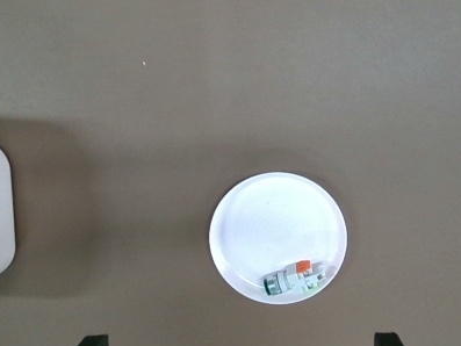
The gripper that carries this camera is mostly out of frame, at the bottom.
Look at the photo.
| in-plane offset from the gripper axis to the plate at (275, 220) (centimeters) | 2 right, 5 down |
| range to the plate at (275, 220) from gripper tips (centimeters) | 45 |
